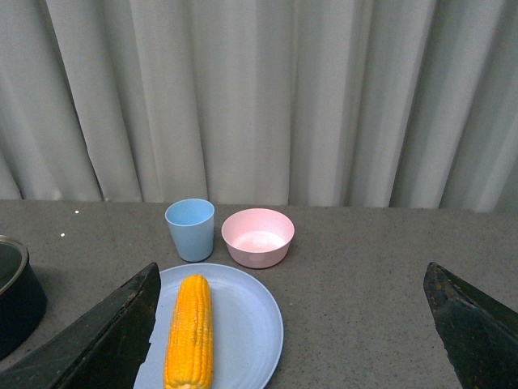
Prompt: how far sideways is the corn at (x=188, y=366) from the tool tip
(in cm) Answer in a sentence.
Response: The left/right displacement of the corn at (x=188, y=366) relative to the tool tip is 7.9 cm left.

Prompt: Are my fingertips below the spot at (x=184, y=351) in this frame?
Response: No.

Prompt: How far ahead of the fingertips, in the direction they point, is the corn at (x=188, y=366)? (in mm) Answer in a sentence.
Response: Depth-wise, along the approach, the corn at (x=188, y=366) lies in front of the fingers by 115 mm.

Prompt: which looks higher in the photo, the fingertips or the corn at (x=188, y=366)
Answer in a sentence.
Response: In the photo, the fingertips appear higher than the corn at (x=188, y=366).

